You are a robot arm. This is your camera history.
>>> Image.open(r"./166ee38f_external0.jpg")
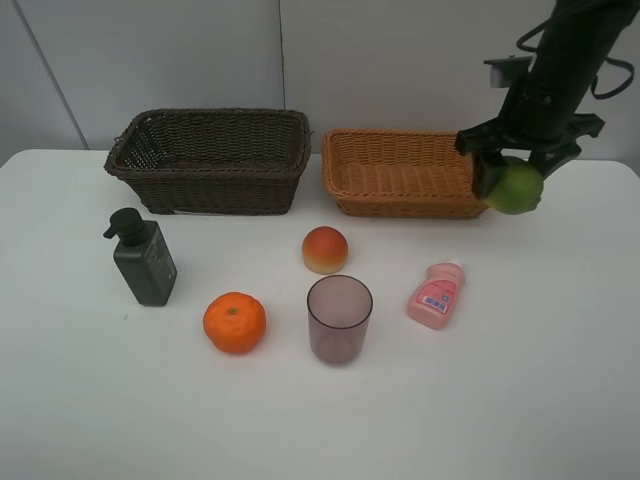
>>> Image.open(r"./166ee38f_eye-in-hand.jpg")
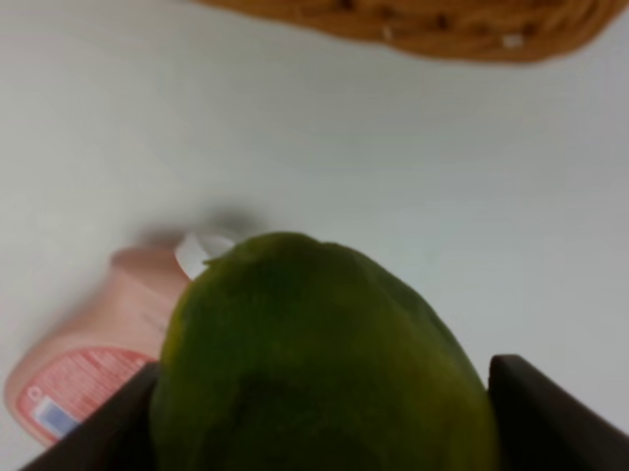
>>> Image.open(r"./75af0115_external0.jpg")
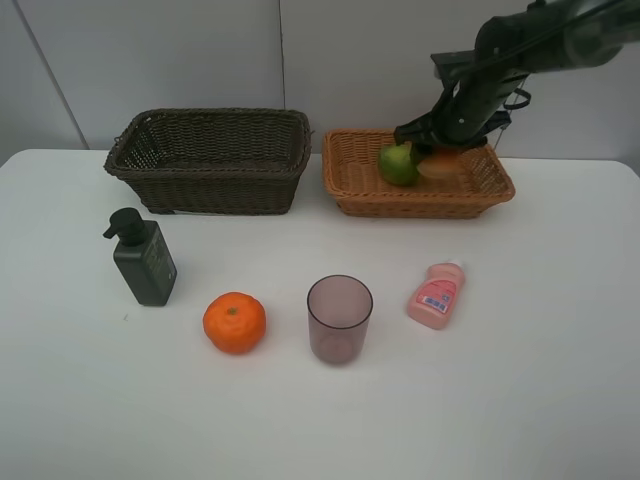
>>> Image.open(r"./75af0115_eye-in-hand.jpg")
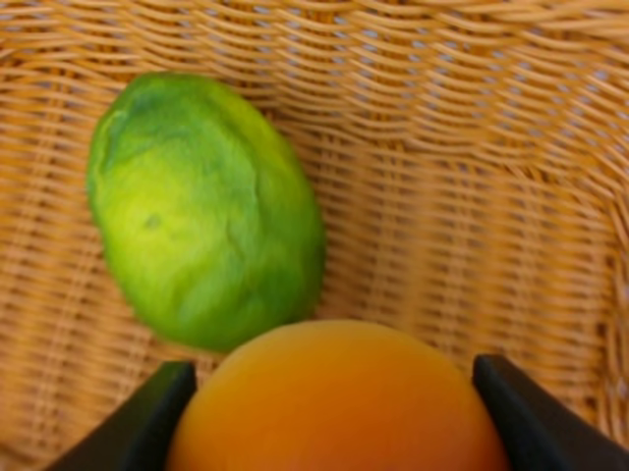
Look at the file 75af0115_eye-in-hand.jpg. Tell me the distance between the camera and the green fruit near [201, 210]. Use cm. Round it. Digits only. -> 17
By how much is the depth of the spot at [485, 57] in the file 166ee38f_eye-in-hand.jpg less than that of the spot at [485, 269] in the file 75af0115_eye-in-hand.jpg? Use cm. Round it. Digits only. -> 5
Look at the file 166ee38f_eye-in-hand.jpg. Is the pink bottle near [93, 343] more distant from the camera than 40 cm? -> No
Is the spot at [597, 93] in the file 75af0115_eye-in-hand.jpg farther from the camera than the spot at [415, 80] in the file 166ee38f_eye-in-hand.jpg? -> No
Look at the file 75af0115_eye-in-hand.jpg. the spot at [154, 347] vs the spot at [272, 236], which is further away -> spot at [154, 347]
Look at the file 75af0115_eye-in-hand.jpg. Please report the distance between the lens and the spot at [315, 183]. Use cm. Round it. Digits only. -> 23
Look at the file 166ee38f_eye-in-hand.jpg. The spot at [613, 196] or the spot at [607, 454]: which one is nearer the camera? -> spot at [607, 454]
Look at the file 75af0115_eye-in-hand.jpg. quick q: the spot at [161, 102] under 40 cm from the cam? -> Yes
